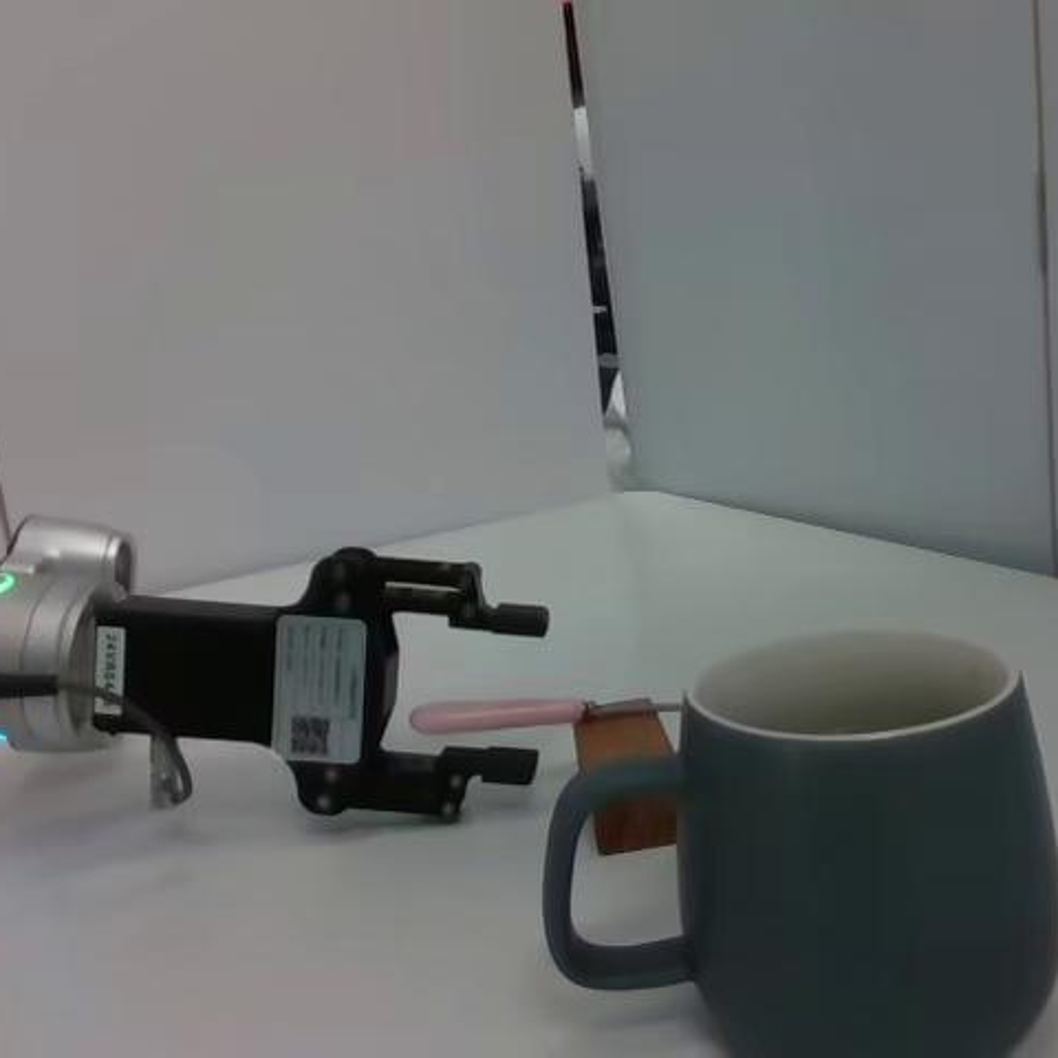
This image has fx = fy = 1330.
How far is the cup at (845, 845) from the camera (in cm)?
31.2
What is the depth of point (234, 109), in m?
0.838
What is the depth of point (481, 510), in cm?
97.0
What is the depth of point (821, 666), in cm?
36.0
